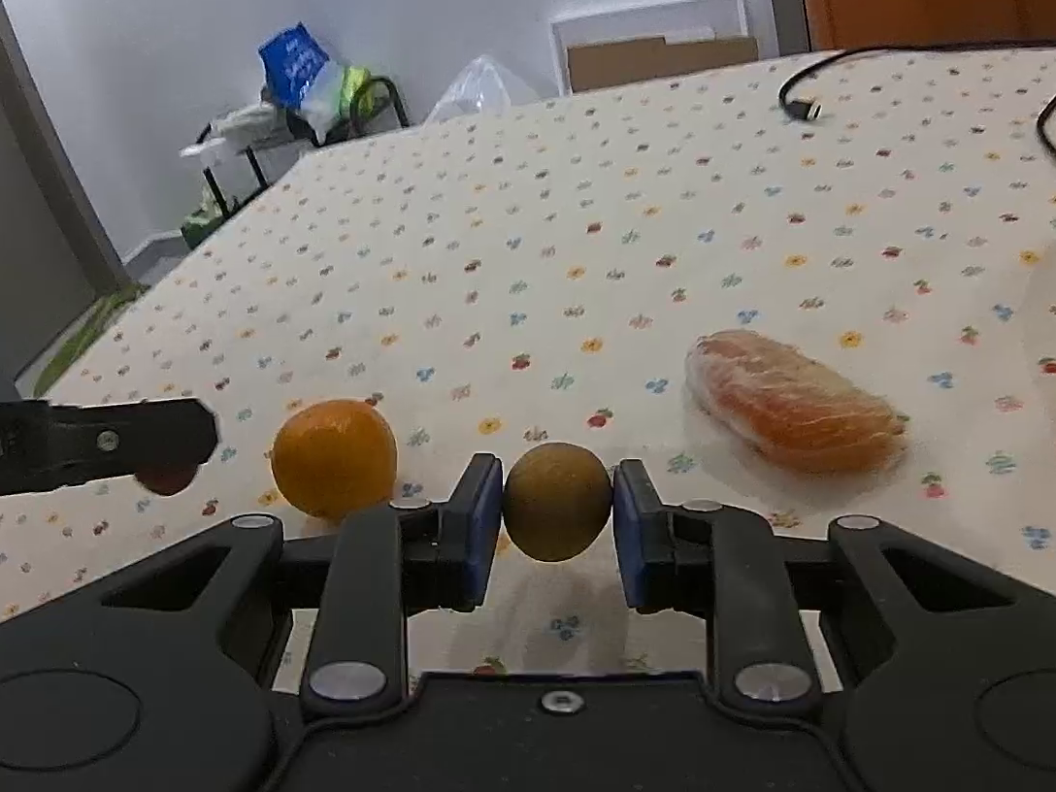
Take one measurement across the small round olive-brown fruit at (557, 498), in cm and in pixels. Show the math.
Real size: about 2.1 cm
Edge pixels: (557, 443), (557, 562)
Size in the image = 562 - 443 = 119 px
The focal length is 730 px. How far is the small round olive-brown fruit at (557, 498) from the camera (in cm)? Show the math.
Distance from the camera = focal length * real size / size in the image = 730 * 2.1 / 119 = 12.9 cm
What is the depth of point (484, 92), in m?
1.547
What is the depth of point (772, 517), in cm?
16.7
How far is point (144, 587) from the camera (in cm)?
7.1
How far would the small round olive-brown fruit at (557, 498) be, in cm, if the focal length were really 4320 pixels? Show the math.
Distance from the camera = focal length * real size / size in the image = 4320 * 2.1 / 119 = 76.2 cm
